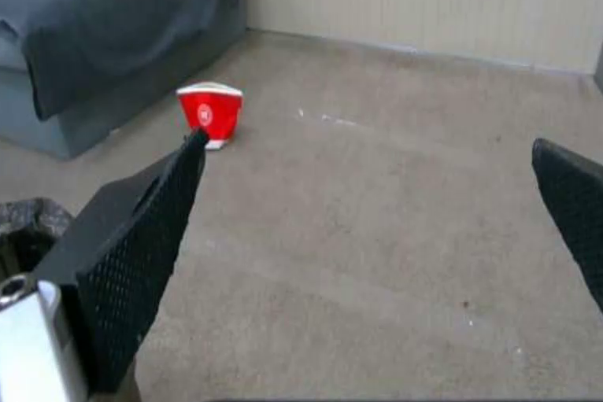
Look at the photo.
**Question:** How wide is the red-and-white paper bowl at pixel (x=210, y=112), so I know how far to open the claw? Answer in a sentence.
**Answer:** From the image, the width of the red-and-white paper bowl at pixel (x=210, y=112) is estimated at 13.7 centimeters.

